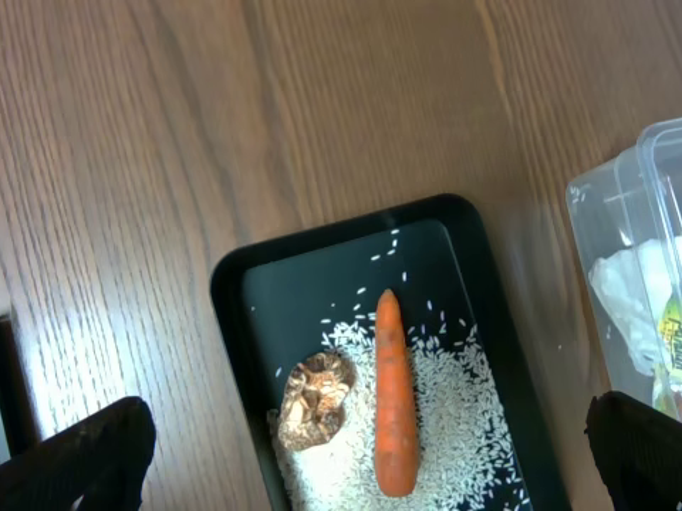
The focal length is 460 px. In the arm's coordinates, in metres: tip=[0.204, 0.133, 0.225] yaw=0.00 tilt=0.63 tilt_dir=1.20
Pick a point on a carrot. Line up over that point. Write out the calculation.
Carrot: at (395, 460)
Where the gripper would land: (284, 345)
Error right in the image ≈ 0.072 m
Error up in the image ≈ -0.072 m
Image right, in the arm's axes = (cos(yaw), sin(yaw)) = (cos(0.00), sin(0.00)) = (1.000, 0.000)
Image up, in the arm's axes = (-sin(yaw), cos(yaw)) = (0.000, 1.000)
Move = error right · image right + error up · image up = 0.072 · (1.000, 0.000) + (-0.072) · (0.000, 1.000) = (0.072, -0.072) m
Target = tip + move = (0.204, 0.133) + (0.072, -0.072) = (0.276, 0.061) m
Length of the move = √(0.072² + (-0.072)²) = 0.102 m
Lined up before moving (within 0.02 m)? 0.102 ≥ 0.02, so no
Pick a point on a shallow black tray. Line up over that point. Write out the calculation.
Shallow black tray: at (301, 271)
Where the gripper would land: (284, 345)
Error right in the image ≈ 0.011 m
Error up in the image ≈ 0.052 m
Image right, in the arm's axes = (cos(yaw), sin(yaw)) = (cos(0.00), sin(0.00)) = (1.000, 0.000)
Image up, in the arm's axes = (-sin(yaw), cos(yaw)) = (0.000, 1.000)
Move = error right · image right + error up · image up = 0.011 · (1.000, 0.000) + 0.052 · (0.000, 1.000) = (0.011, 0.052) m
Target = tip + move = (0.204, 0.133) + (0.011, 0.052) = (0.215, 0.185) m
Length of the move = √(0.011² + 0.052²) = 0.053 m
Lined up before moving (within 0.02 m)? 0.053 ≥ 0.02, so no
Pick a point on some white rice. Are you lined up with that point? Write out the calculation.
White rice: at (465, 440)
Where the gripper would land: (284, 345)
Error right in the image ≈ 0.133 m
Error up in the image ≈ -0.070 m
Image right, in the arm's axes = (cos(yaw), sin(yaw)) = (cos(0.00), sin(0.00)) = (1.000, 0.000)
Image up, in the arm's axes = (-sin(yaw), cos(yaw)) = (0.000, 1.000)
Move = error right · image right + error up · image up = 0.133 · (1.000, 0.000) + (-0.070) · (0.000, 1.000) = (0.133, -0.070) m
Target = tip + move = (0.204, 0.133) + (0.133, -0.070) = (0.337, 0.063) m
Length of the move = √(0.133² + (-0.070)²) = 0.150 m
Lined up (within 0.02 m)? 0.150 ≥ 0.02, so no
